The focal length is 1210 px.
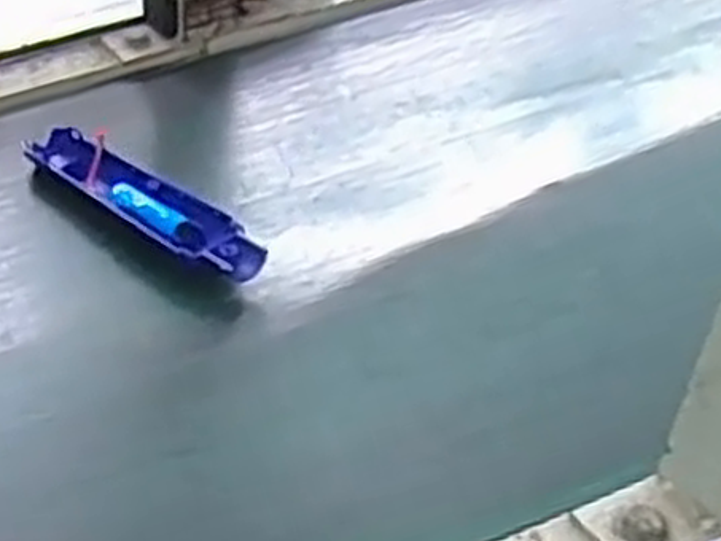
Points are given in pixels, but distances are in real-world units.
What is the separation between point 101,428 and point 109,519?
0.174ft

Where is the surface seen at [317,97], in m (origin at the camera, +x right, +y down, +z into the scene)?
(-0.028, -0.105, 0.763)

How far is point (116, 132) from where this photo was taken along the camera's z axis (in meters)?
0.71

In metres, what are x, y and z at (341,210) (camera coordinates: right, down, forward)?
(-0.012, -0.032, 0.671)

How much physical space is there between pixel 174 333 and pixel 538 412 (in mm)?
167

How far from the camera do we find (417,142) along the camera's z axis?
0.73 m

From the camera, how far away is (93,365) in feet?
1.83

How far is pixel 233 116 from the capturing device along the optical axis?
740 millimetres

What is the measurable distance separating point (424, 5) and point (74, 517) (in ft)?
1.67

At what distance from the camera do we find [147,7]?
0.80 metres

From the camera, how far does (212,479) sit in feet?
1.65

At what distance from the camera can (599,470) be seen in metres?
0.55

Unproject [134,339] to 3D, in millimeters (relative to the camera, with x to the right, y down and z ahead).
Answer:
(-107, 33, 576)

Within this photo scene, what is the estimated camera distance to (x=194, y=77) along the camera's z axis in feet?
2.55

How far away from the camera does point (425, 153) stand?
2.377 ft
